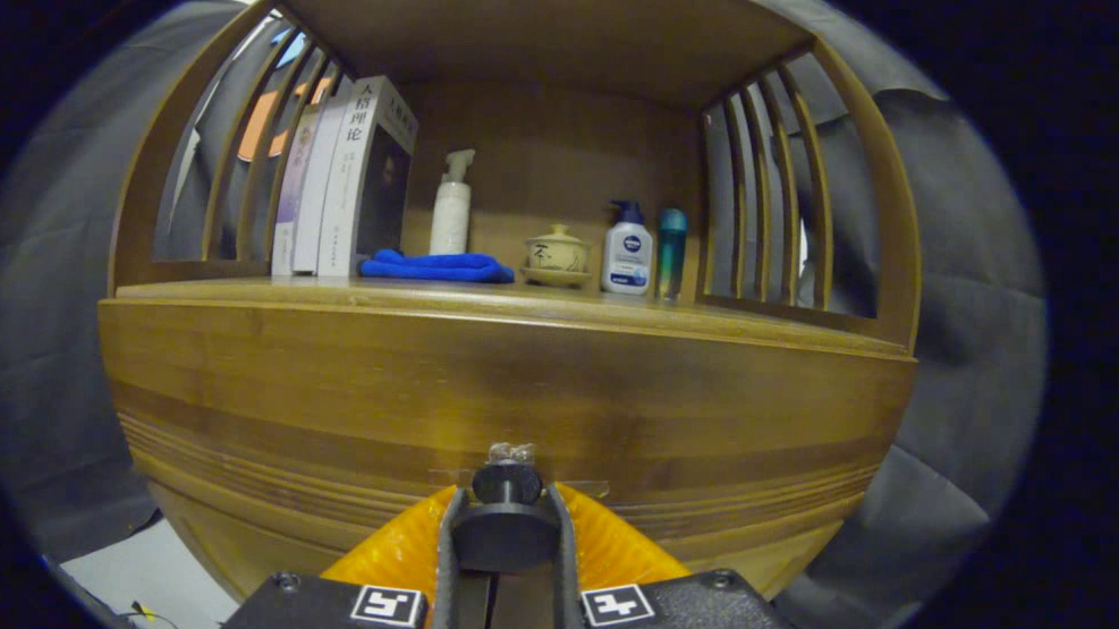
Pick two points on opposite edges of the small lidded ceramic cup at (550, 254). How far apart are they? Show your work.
Physical size ≈ 7.0 cm
Edges: (527, 253), (589, 258)
Apparent size = √((589 - 527)² + (258 - 253)²) = 62 px
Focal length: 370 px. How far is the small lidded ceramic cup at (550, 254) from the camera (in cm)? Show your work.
Depth = focal length × physical size / apparent size = 370 × 7.0 / 62 = 41.8 cm
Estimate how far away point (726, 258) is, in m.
0.398
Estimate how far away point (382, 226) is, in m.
0.379
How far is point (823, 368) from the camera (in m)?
0.124
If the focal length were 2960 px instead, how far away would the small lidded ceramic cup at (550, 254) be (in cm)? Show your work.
Depth = focal length × physical size / apparent size = 2960 × 7.0 / 62 = 334.2 cm
